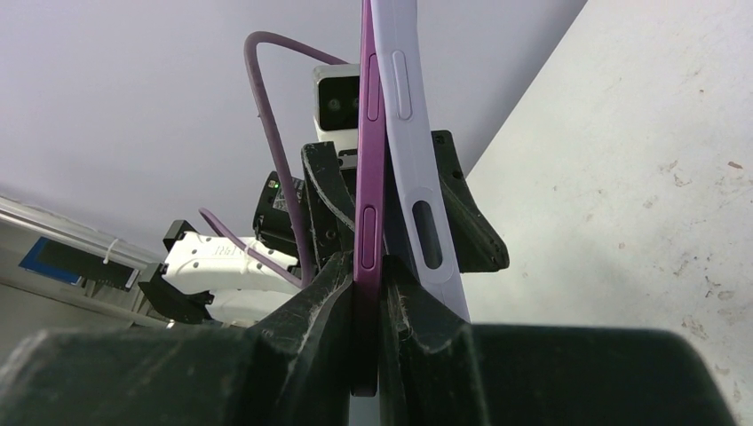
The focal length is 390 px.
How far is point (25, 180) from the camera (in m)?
0.708
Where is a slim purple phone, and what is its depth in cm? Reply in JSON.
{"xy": [372, 124], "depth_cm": 11.2}
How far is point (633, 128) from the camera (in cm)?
42.6
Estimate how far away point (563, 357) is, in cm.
3.2
